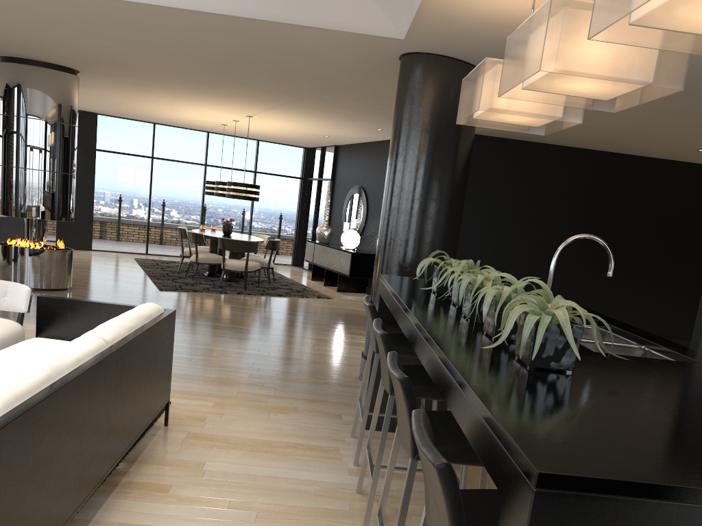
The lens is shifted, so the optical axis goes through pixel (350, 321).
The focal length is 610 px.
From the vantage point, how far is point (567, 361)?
1.81m

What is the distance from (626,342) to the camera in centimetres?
280

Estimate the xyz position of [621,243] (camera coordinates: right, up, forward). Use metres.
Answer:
(4.01, 1.15, 8.98)

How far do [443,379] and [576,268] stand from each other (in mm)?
7889

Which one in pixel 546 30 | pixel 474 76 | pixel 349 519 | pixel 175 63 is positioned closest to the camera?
pixel 546 30

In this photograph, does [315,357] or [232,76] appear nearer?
[315,357]

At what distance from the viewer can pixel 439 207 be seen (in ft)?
16.5

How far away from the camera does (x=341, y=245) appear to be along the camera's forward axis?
1177 cm

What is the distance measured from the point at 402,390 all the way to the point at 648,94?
1622 millimetres

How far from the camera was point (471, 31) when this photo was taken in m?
4.07

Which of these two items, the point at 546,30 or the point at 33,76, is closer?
the point at 546,30

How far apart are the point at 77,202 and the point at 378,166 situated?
6.13m

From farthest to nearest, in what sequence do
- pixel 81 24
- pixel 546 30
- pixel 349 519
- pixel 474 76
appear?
pixel 81 24
pixel 474 76
pixel 349 519
pixel 546 30

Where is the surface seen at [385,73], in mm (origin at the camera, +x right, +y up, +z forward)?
(320, 2288, 5593)

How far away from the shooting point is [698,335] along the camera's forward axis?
558 cm

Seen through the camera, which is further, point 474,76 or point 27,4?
point 27,4

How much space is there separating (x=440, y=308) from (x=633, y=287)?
24.2 ft

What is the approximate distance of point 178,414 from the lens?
158 inches

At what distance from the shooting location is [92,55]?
21.1 feet

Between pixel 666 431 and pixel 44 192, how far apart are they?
25.3 ft

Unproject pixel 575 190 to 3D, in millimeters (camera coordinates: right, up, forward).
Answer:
(3268, 1897, 8810)

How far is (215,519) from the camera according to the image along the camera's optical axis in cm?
279

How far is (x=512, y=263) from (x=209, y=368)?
5.40 meters
